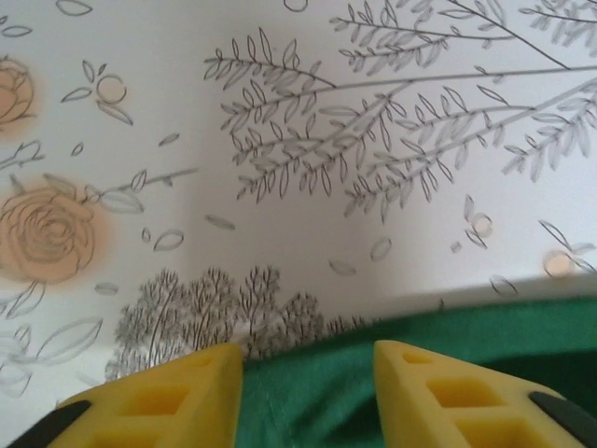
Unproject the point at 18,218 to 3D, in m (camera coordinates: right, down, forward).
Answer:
(-0.079, -0.002, 0.100)

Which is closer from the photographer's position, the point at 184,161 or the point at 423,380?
the point at 423,380

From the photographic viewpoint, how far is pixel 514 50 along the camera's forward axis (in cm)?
10.2

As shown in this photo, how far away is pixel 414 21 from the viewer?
0.100m

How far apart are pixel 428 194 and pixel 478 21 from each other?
50 mm

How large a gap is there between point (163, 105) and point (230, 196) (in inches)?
1.22

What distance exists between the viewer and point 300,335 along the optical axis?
0.345ft

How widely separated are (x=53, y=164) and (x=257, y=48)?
0.213 ft

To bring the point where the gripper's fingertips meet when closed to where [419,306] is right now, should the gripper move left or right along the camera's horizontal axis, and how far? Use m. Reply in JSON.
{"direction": "right", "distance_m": 0.033}

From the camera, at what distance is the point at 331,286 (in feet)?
0.343

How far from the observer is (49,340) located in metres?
0.102

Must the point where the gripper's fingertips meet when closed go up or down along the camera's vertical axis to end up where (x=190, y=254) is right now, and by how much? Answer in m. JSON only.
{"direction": "up", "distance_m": 0.026}

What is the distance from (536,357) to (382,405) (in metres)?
0.056

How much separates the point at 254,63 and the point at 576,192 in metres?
0.100

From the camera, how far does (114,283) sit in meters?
0.102

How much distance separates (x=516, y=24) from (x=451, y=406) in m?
0.102

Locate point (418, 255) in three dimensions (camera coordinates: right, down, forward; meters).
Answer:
(0.034, 0.009, 0.105)

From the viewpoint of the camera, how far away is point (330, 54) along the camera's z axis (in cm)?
10.0

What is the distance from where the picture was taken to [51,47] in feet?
0.318

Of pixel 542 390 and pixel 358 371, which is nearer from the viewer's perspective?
pixel 542 390

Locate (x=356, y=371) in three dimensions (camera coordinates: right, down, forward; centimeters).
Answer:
(1.6, 4.2, 10.2)

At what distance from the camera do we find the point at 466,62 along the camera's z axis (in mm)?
102

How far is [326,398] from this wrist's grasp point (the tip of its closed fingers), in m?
0.018

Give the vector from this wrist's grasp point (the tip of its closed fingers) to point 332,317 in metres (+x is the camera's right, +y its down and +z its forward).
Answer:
(0.007, -0.007, 0.011)

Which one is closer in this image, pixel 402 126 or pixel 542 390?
pixel 542 390
